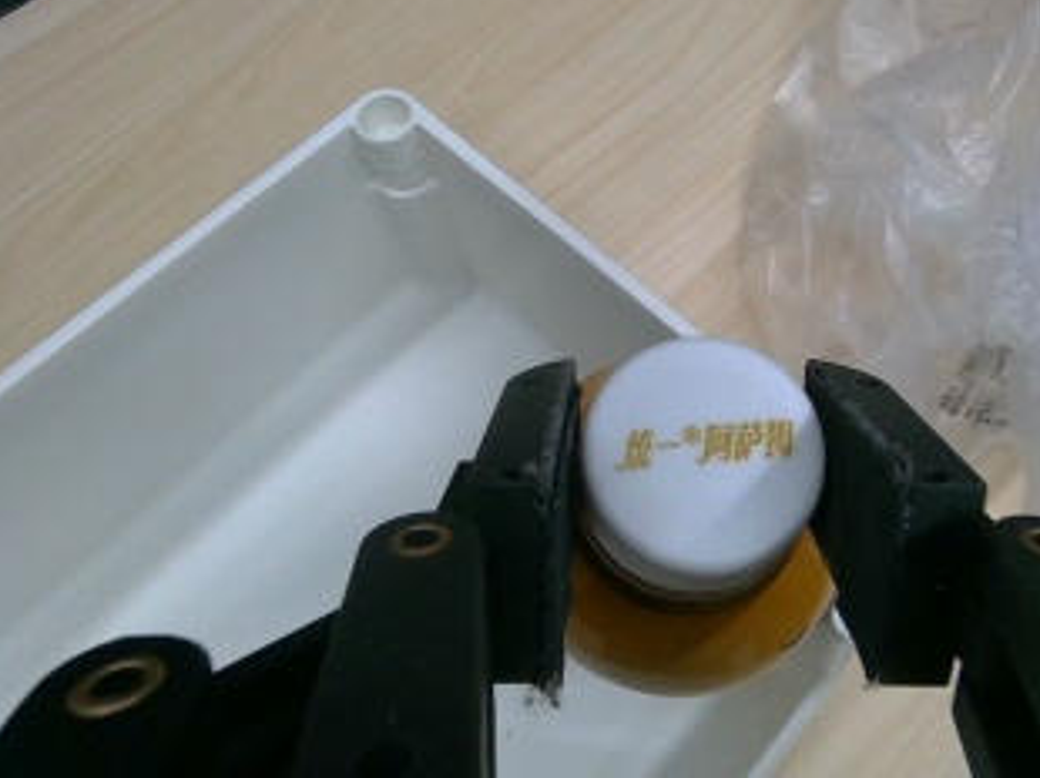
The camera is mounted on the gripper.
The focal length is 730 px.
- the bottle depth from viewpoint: 85 millimeters
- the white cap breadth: 28 millimeters
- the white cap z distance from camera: 85 millimeters
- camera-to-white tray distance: 241 millimeters
